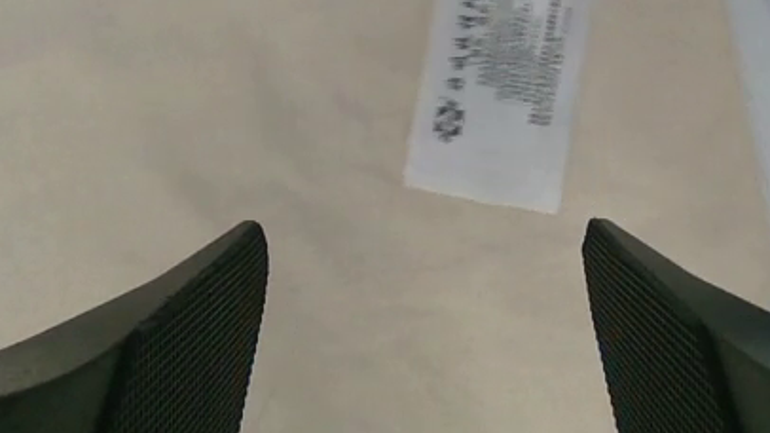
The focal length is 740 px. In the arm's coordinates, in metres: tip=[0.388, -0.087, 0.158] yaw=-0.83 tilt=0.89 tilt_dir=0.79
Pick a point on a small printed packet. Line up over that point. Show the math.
Small printed packet: at (513, 31)
Going straight down, the gripper lands at: (454, 202)
Gap right in the picture ≈ 0.023 m
Gap up in the picture ≈ 0.065 m
Picture right, in the arm's axes = (cos(yaw), sin(yaw)) = (cos(-0.83), sin(-0.83)) = (0.675, -0.738)
Picture up, in the arm's axes = (-sin(yaw), cos(yaw)) = (0.738, 0.675)
Move = gap right * picture right + gap up * picture up = 0.023 * (0.675, -0.738) + 0.065 * (0.738, 0.675) = (0.063, 0.027) m
Goal = tip + move = (0.388, -0.087) + (0.063, 0.027) = (0.451, -0.060) m
Length of the move = sqrt(0.063^2 + 0.027^2) = 0.069 m
Lined up before moving (within 0.02 m)? 0.069 >= 0.02, so no
